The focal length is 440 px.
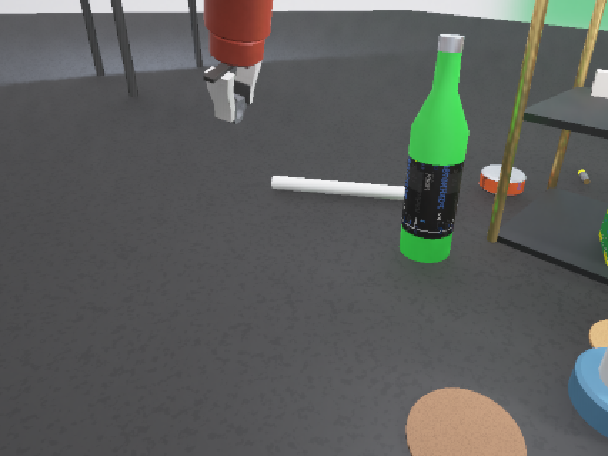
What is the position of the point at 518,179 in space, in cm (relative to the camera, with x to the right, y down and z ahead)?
(40.6, -9.2, 78.9)

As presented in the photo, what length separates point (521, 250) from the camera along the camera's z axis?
640mm

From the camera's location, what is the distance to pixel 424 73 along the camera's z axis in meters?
1.883

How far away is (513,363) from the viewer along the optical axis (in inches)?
17.89

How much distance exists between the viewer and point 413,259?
62.9 centimetres

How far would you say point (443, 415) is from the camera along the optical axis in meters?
0.402

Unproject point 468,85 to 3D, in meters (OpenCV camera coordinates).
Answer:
(0.662, -0.573, 1.687)

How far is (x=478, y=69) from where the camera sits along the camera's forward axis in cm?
200.2

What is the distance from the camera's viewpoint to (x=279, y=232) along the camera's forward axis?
0.707 m

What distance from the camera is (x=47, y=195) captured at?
2.746ft

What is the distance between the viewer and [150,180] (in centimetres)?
88.7
